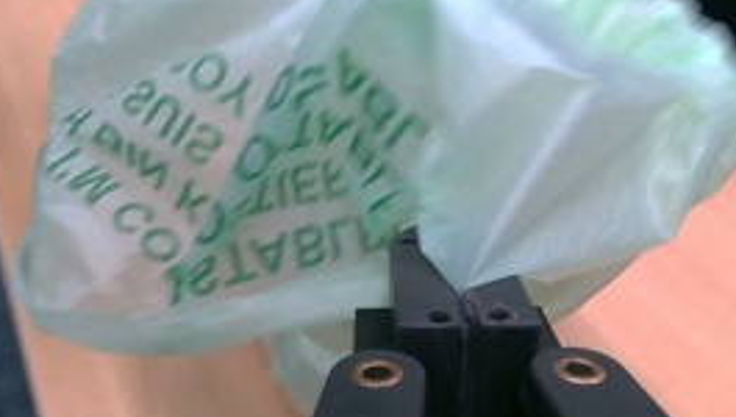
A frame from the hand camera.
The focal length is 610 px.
**Compared with the surface at (726, 273), is the bag located at (359, 123) closer to the camera?**
Yes

**How much farther from the camera is the surface at (118, 404) than the surface at (634, 159) in inches?**
4.8

**How far into the scene is the surface at (301, 190), counting from the camera in inches?**
4.7

